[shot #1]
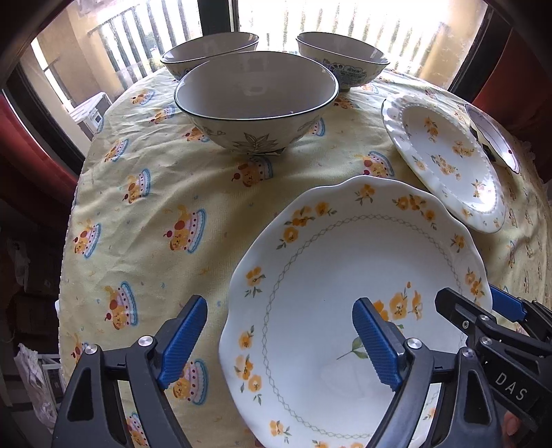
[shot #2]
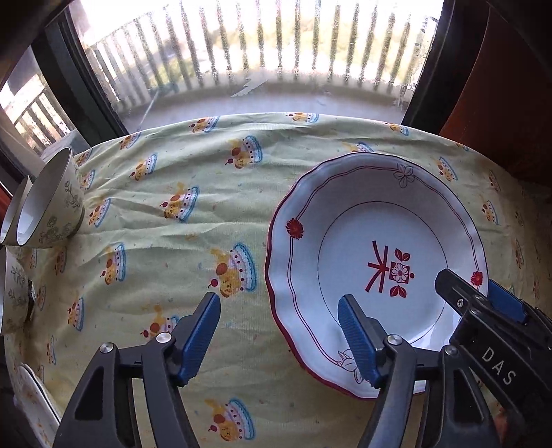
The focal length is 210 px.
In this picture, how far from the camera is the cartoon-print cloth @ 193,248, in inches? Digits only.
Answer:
6.2
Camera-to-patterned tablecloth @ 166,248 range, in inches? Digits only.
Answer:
6.2
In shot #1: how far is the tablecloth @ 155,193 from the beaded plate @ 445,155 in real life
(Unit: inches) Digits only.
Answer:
13.4
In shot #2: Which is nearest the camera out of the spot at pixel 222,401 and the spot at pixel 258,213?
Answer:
spot at pixel 222,401
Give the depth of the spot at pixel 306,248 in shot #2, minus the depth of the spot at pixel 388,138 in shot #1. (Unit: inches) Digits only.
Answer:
-2.5
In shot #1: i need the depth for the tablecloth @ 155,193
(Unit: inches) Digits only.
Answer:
6.6
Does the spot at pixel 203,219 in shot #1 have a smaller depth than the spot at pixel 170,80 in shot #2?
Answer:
yes
